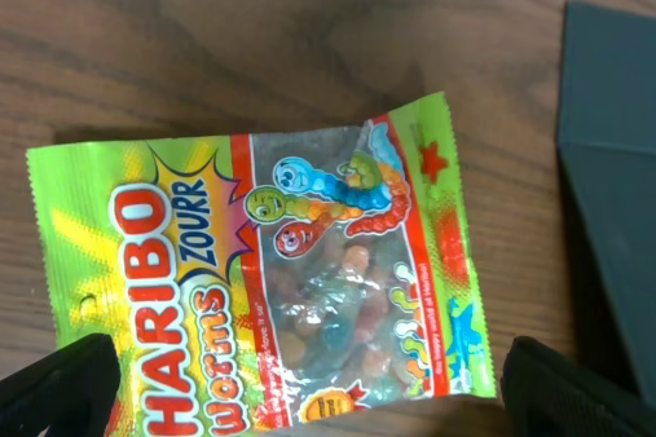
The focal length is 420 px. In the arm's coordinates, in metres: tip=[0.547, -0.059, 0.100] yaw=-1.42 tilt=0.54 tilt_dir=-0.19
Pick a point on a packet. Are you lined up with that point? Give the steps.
Packet: pixel (259, 254)
Spot straight below the gripper: (266, 298)
Gap right in the picture ≈ -0.003 m
Gap up in the picture ≈ 0.019 m
Picture right, in the arm's axes = (cos(yaw), sin(yaw)) = (cos(-1.42), sin(-1.42)) = (0.150, -0.989)
Picture up, in the arm's axes = (-sin(yaw), cos(yaw)) = (0.989, 0.150)
Move = gap right × picture right + gap up × picture up = -0.003 × (0.150, -0.989) + 0.019 × (0.989, 0.150) = (0.018, 0.006) m
New position = tip + move = (0.547, -0.059) + (0.018, 0.006) = (0.565, -0.053) m
Distance to move = √(0.018² + 0.006²) = 0.019 m
Lined up (within 0.02 m)? 0.019 < 0.02, so yes
